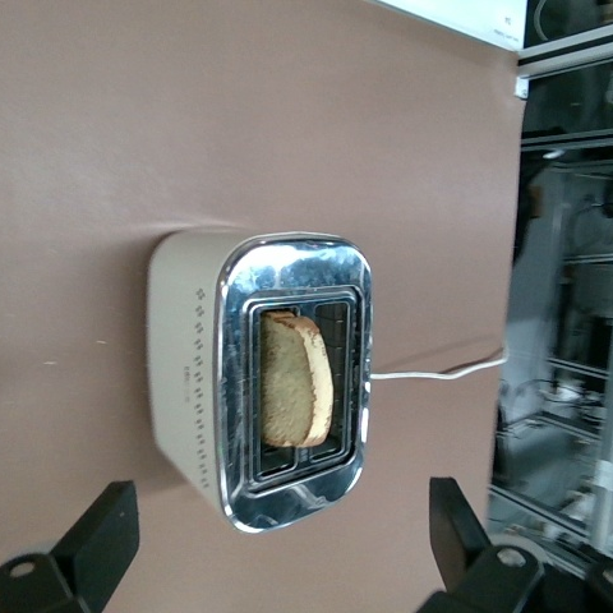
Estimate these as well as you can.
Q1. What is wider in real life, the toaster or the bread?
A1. The toaster

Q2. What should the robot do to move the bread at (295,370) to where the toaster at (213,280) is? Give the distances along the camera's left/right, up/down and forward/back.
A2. 0.059 m to the left, 0.068 m up and 0.014 m back

